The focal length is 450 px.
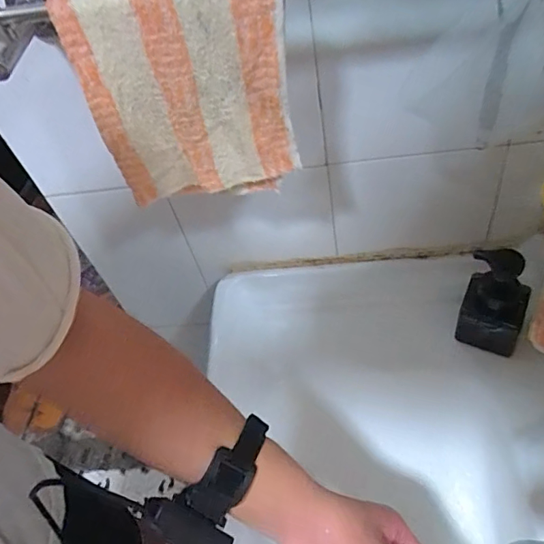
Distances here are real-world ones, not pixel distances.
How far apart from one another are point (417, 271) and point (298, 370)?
20.7cm

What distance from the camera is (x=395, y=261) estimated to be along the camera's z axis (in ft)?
2.027

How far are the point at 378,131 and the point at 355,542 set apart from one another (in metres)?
0.381

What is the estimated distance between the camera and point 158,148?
0.419 meters

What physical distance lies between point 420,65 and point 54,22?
302mm

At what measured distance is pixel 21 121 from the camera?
1.601 feet

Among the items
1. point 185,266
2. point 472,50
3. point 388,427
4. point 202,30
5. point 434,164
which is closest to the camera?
point 202,30

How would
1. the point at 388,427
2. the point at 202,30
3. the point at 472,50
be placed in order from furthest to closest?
the point at 388,427 → the point at 472,50 → the point at 202,30

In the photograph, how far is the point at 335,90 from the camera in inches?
17.40

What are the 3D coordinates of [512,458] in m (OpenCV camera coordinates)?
(0.255, 0.197, 0.482)

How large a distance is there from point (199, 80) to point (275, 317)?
0.350 metres

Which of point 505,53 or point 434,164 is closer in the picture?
point 505,53

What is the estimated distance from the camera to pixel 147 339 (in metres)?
0.376

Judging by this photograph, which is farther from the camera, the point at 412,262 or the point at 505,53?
the point at 412,262

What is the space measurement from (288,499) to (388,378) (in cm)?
24.9

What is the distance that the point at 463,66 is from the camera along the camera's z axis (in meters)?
0.384

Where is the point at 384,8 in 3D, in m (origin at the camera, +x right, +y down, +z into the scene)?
(0.099, -0.231, 0.381)

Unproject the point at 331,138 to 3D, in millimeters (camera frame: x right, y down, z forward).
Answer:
(66, -148, 490)

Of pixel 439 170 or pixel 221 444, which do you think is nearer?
pixel 221 444

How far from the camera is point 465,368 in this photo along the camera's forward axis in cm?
55.1

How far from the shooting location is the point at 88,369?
0.353m

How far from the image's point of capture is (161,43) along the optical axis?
0.342 m

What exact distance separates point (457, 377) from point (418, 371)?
0.046 metres
